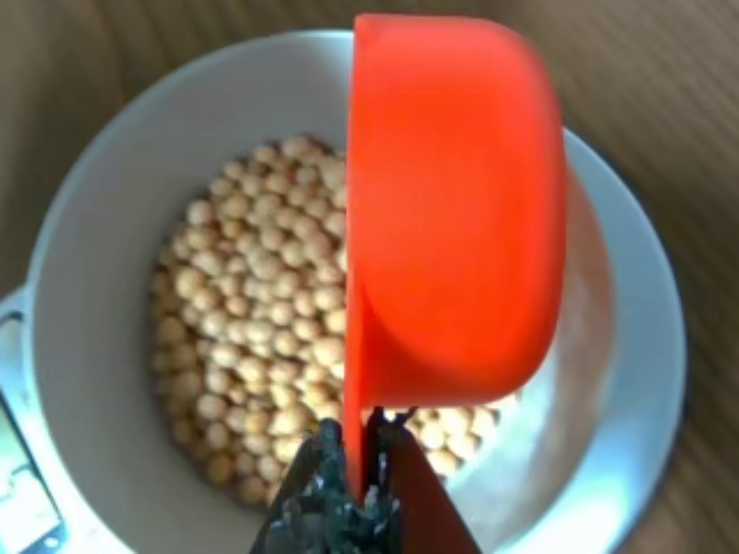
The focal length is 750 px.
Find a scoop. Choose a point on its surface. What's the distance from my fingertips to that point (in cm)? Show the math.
Where the fingertips would meet: pixel (335, 502), depth ≈ 9.5 cm
Scoop: pixel (453, 243), depth ≈ 9.1 cm
Forward = object depth - fingertip depth = 9.1 - 9.5 = -0.4 cm
Right of the fingertips ≈ 1.4 cm
Down from the fingertips ≈ -3.3 cm
Distance = √(forward² + right² + down²) = √((-0.4)² + 1.4² + (-3.3)²) = 3.6 cm
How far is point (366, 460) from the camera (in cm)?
8.6
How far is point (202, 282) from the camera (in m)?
0.18
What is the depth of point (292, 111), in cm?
18.4
